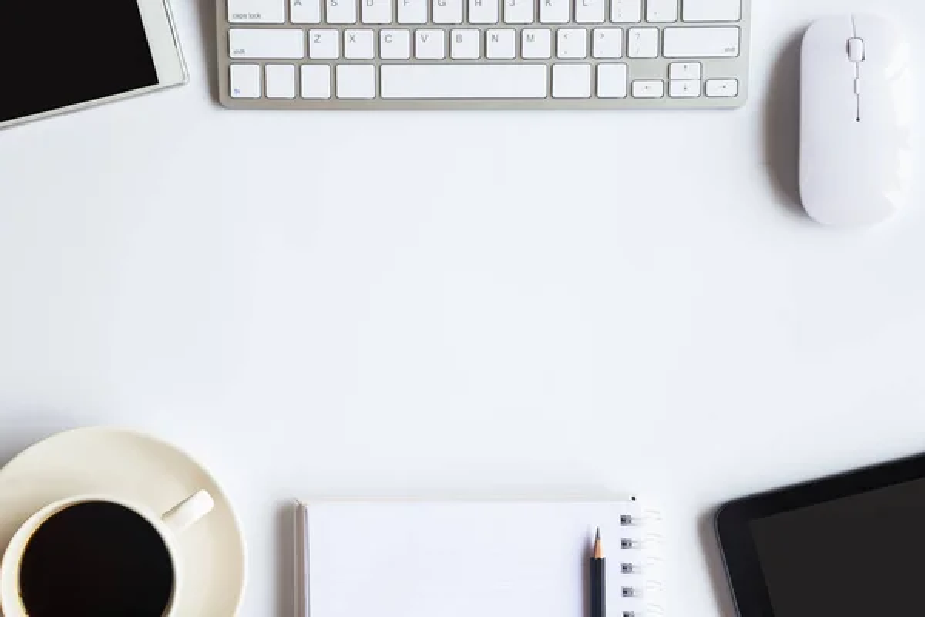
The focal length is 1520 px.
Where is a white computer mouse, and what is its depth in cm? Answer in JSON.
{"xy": [854, 121], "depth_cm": 82.1}
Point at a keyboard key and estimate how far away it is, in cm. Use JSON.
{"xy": [464, 80], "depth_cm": 83.2}
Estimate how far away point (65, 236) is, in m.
0.849
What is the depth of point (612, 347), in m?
0.854
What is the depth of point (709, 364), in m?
0.855
